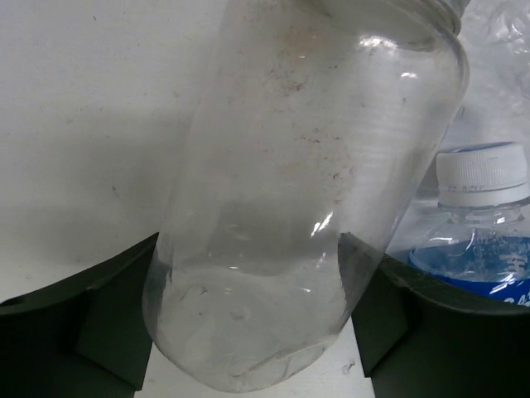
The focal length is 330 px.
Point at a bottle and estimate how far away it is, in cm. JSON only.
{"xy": [332, 97], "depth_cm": 13.1}
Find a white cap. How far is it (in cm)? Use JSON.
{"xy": [479, 176], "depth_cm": 12.2}
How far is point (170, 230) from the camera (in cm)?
14.7
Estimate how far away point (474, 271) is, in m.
0.119
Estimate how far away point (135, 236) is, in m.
0.149
